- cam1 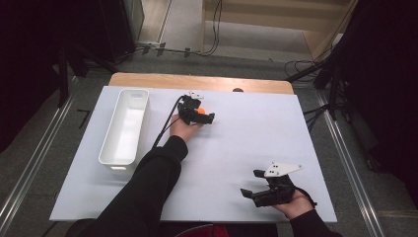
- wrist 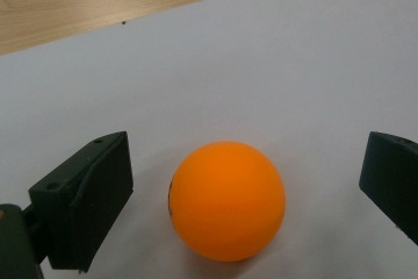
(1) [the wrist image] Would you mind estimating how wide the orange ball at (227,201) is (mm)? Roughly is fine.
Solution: 39 mm.
